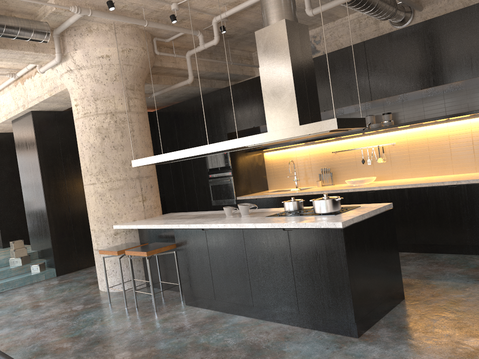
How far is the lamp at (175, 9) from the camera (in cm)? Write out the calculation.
Edge pixels: (175, 2), (173, 23)
Real size ≈ 28.4 cm
Size in the image = √((175 - 173)² + (23 - 2)²) = 21 px
Focal length ≈ 410 px
Depth = focal length · real size / size in the image = 410 · 28.4 / 21 = 554.5 cm
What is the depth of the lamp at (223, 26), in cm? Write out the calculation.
Edge pixels: (223, 18), (223, 34)
Real size ≈ 23.2 cm
Size in the image = 34 - 18 = 16 px
Depth = focal length · real size / size in the image = 410 · 23.2 / 16 = 594.5 cm
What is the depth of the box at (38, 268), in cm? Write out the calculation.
Edge pixels: (30, 270), (45, 266)
Real size ≈ 27.2 cm
Size in the image = √((45 - 30)² + (270 - 266)²) = 16 px
Depth = focal length · real size / size in the image = 410 · 27.2 / 16 = 697.0 cm
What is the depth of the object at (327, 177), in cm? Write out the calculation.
Edge pixels: (326, 167), (326, 184)
Real size ≈ 31.1 cm
Size in the image = 184 - 167 = 17 px
Depth = focal length · real size / size in the image = 410 · 31.1 / 17 = 750.1 cm
